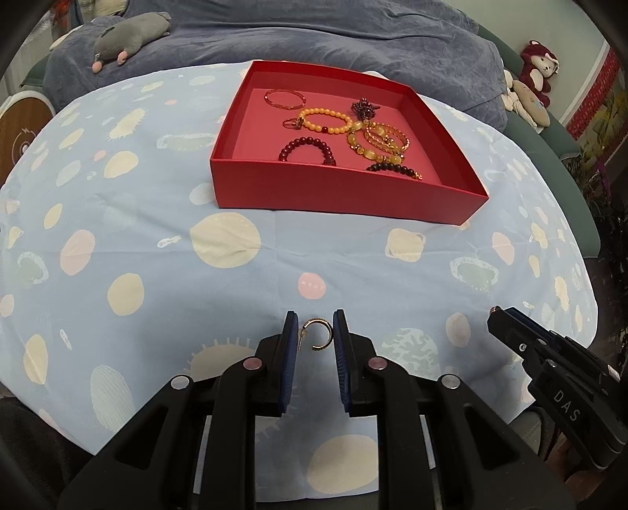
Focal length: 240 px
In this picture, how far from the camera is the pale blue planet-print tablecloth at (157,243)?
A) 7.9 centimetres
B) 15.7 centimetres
B
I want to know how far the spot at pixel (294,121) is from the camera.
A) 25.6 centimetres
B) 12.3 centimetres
A
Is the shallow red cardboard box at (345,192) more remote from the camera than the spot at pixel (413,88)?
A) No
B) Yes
A
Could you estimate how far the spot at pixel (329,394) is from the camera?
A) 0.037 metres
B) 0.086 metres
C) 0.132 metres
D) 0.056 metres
C
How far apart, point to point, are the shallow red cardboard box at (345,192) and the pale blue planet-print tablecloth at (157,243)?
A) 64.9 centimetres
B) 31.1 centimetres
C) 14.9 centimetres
C
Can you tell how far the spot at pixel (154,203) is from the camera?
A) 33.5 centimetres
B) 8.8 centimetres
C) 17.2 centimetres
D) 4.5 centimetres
C
